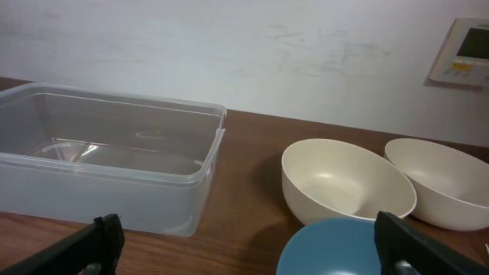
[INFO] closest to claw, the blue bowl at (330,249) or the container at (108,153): The blue bowl
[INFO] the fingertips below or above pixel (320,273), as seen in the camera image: Above
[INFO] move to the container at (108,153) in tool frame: 22.9 cm left, then 12.7 cm down, then 29.4 cm forward
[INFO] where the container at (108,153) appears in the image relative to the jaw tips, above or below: Above
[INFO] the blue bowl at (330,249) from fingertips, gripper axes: 9.2 cm right, then 14.5 cm down, then 11.6 cm forward
